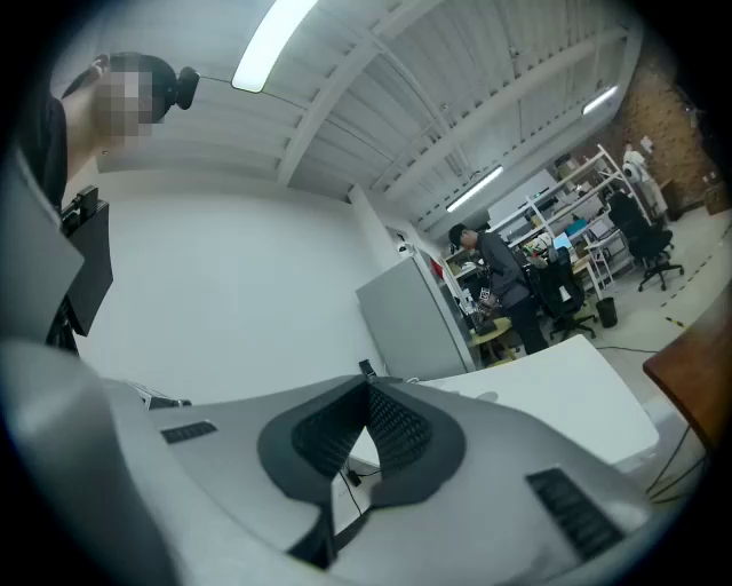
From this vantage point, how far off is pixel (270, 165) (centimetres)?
140.8 centimetres
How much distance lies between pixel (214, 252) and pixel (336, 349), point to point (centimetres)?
99.9 centimetres
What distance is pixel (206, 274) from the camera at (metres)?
0.769 metres
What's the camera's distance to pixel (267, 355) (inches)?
32.0 inches
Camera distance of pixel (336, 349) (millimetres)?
1094 millimetres
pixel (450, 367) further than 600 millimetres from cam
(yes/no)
yes
